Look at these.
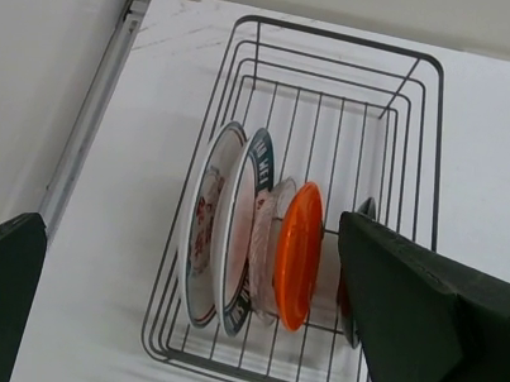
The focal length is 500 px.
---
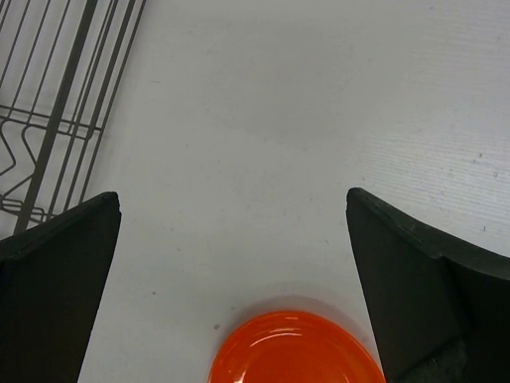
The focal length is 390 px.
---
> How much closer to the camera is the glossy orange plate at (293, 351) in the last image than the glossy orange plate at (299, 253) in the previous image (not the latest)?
15.1 centimetres.
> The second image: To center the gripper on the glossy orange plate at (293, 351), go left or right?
Right.
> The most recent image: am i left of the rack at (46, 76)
No.
